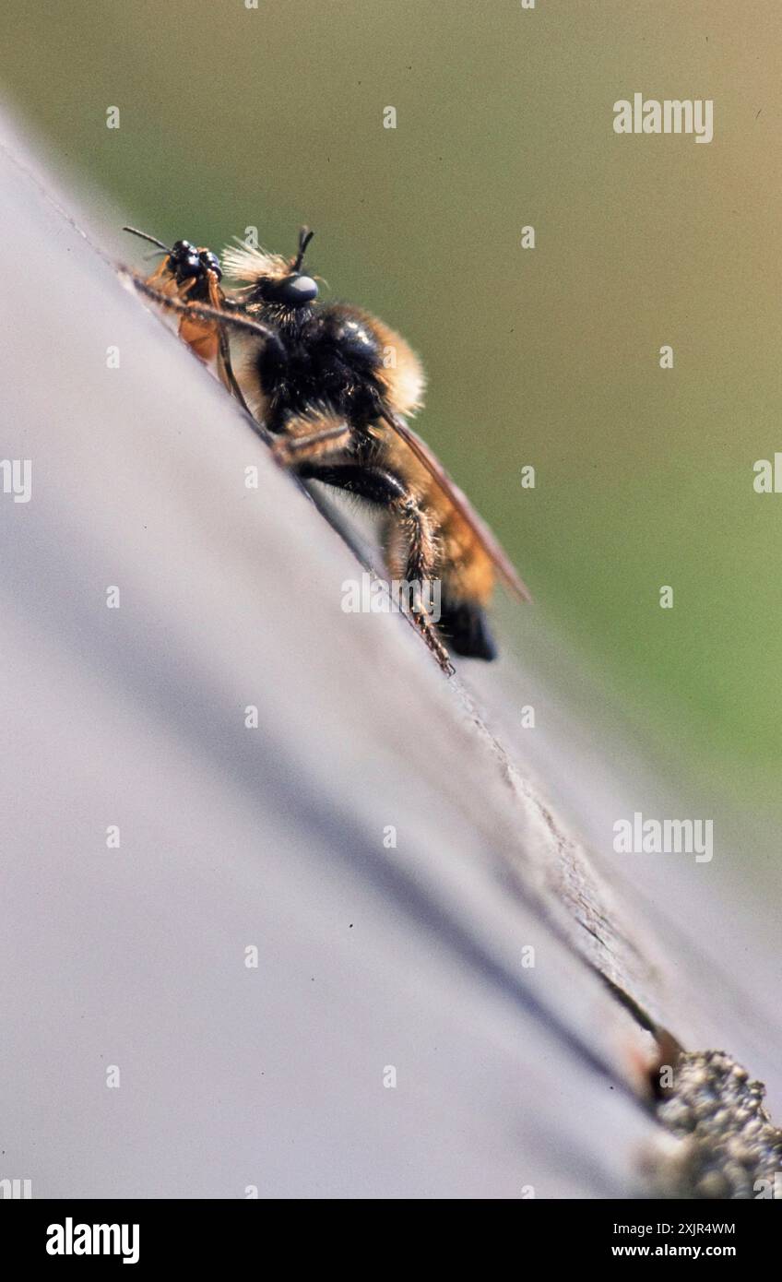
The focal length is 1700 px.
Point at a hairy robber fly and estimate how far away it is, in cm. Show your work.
Pixel: (344, 420)
Opposite edges: (186, 243), (493, 654)
Size in the image = √((493 − 186)² + (654 − 243)²) = 513 px
Physical size ≈ 2.4 cm
Depth = focal length × physical size ÷ size in the image = 1700 × 2.4 ÷ 513 = 8.0 cm
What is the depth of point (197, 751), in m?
0.051
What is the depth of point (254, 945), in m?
0.051
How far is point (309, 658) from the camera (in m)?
0.051
